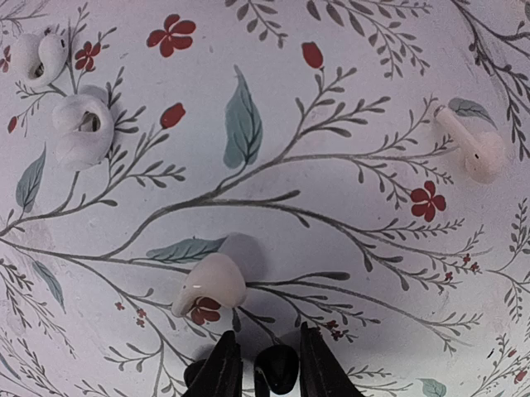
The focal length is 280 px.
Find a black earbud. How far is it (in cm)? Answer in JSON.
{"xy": [277, 363], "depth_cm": 8.6}
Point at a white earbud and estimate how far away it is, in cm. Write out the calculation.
Position in the image: (216, 279)
Edges: (181, 287), (242, 277)
Size in pixels = √((242 - 181)² + (287 - 277)²) = 62 px
True size ≈ 1.9 cm
Depth = focal length · true size / size in pixels = 280 · 1.9 / 62 = 8.6 cm
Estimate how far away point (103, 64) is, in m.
0.084
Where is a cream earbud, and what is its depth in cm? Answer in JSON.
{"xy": [84, 148], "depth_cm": 7.5}
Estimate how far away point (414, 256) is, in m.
0.089
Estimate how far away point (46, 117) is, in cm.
8.7
